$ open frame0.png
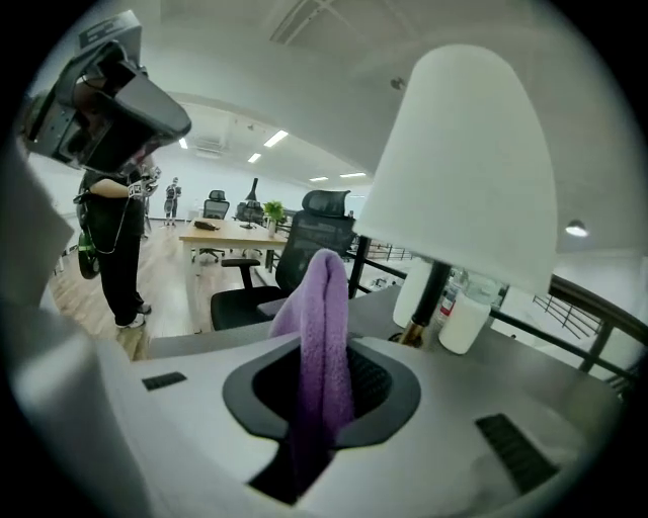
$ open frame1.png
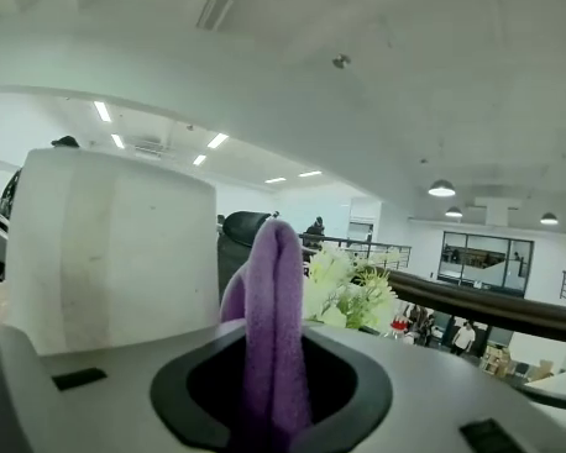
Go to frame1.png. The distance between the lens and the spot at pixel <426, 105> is 84.9 in.
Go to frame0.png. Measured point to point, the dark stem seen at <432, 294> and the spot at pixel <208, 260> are 116.8 in apart.
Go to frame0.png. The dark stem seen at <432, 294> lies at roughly 4.3 in from the camera.
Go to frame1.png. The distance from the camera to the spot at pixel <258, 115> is 87.1 in.
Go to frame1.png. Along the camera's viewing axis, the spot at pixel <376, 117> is 109.4 in out.
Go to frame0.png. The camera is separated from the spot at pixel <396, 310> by 14.5 in.
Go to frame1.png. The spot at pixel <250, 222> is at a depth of 33.3 in.
